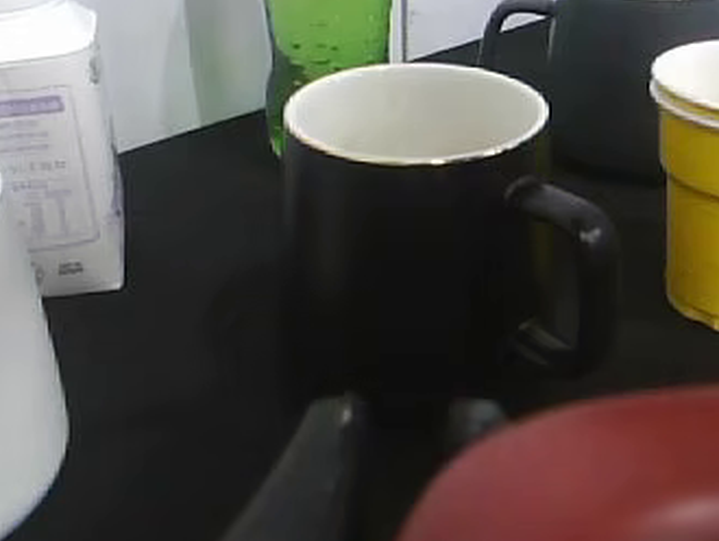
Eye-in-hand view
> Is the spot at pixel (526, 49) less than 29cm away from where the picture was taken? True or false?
false
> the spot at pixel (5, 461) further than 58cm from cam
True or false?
false
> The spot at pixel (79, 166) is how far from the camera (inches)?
The depth is 14.7in.
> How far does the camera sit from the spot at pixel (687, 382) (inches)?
13.5in.
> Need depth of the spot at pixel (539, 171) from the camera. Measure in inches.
About 12.1in.
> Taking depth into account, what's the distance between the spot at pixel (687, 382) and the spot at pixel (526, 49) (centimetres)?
Just about 32.6cm.
